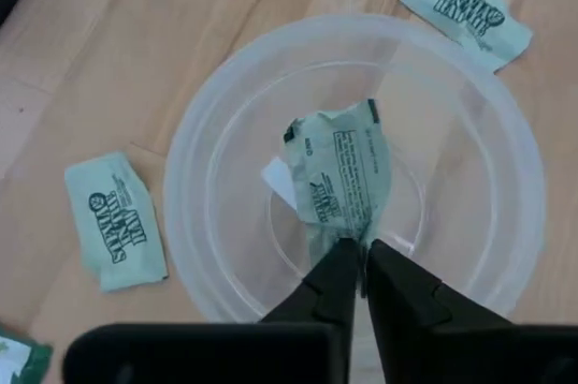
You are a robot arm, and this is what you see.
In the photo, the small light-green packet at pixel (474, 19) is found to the right of the gripper.
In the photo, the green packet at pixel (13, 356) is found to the left of the gripper.
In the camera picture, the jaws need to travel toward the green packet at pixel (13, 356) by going down.
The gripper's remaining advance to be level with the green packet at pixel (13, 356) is 11 millimeters.
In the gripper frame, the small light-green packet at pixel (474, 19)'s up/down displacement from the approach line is 75 millimeters up.
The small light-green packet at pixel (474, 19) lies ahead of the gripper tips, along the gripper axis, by 82 millimeters.
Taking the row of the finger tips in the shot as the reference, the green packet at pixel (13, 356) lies below it.
